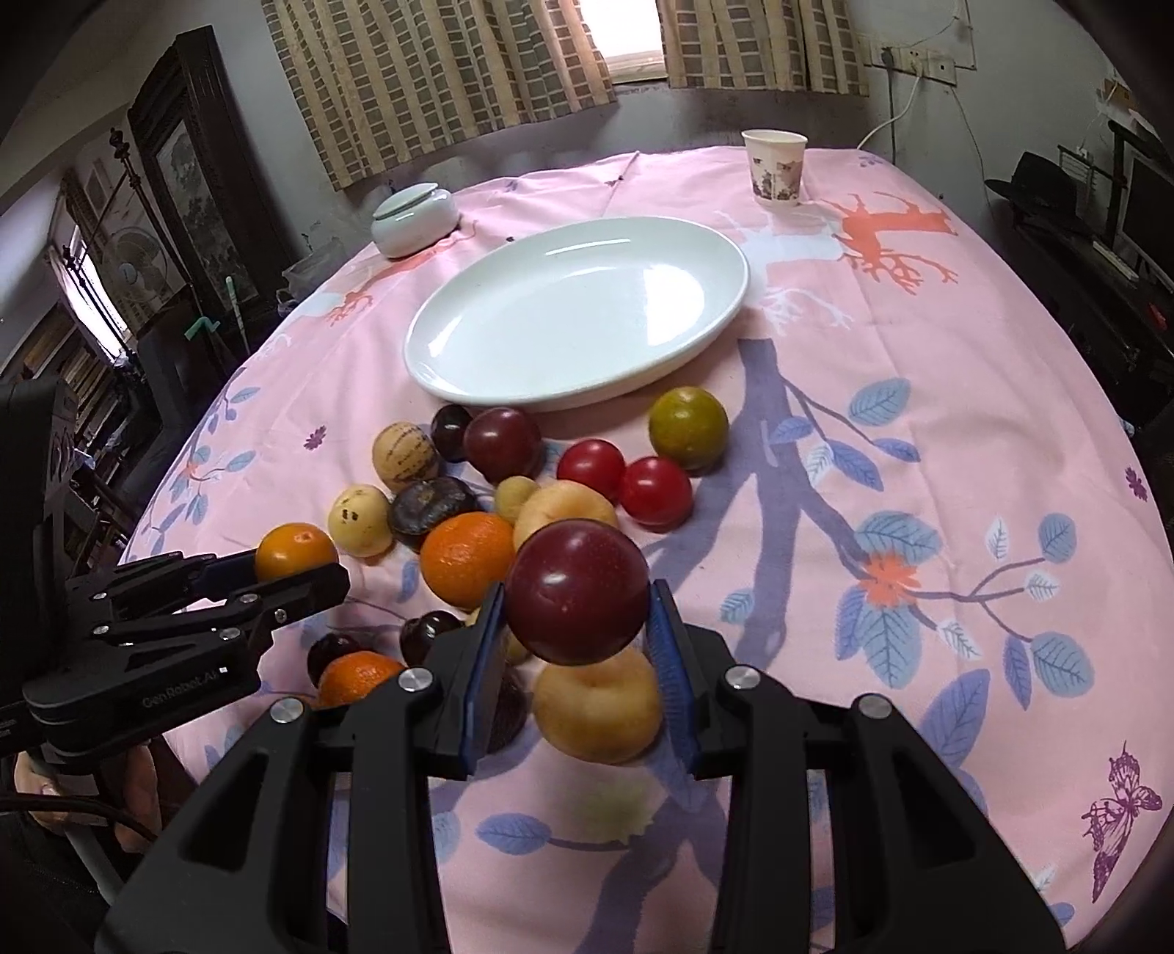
Q1. How broad is the dark red plum?
A) 4 cm B) 2 cm
A1. A

Q2. In this picture, how far from the camera is the greenish orange?
A) 20 cm B) 9 cm C) 4 cm
A2. A

Q3. The dark red plum or the yellow fruit, which one's closer?
A) the yellow fruit B) the dark red plum
A3. B

